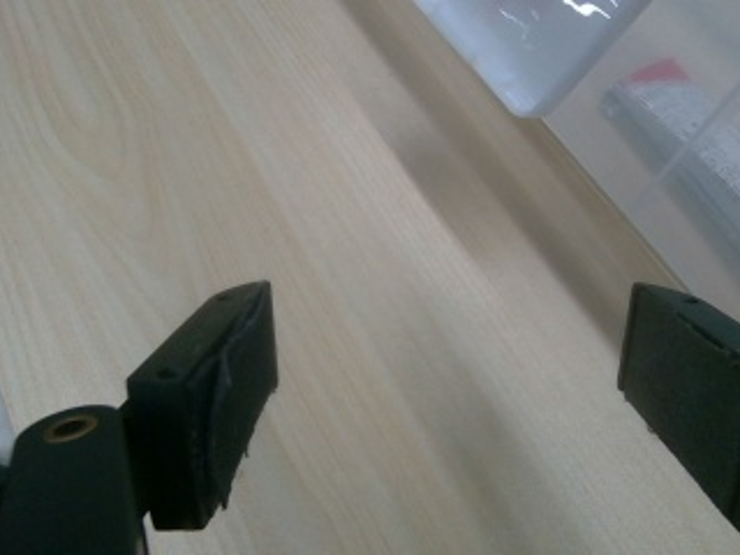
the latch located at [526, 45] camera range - 5.0 inches
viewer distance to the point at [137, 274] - 7.1 inches
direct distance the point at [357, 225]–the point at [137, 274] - 3.1 inches
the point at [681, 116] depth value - 6.9 inches
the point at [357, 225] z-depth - 7.1 inches
